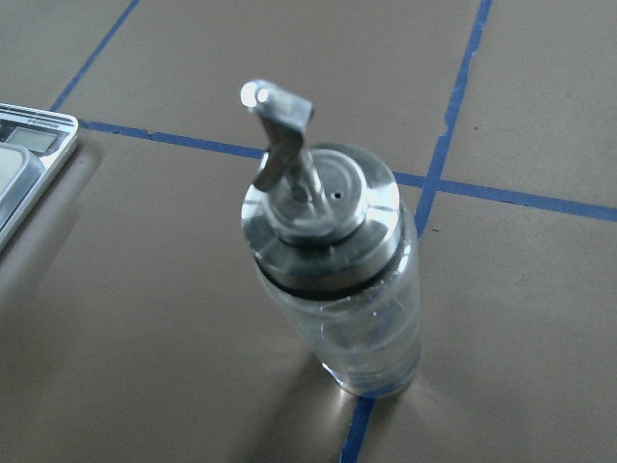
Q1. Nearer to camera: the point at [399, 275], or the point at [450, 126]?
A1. point at [399, 275]

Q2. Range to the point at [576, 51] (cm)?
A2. 36.1

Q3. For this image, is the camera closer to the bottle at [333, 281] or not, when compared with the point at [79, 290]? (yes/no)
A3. Yes

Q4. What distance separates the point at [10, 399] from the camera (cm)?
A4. 31.1

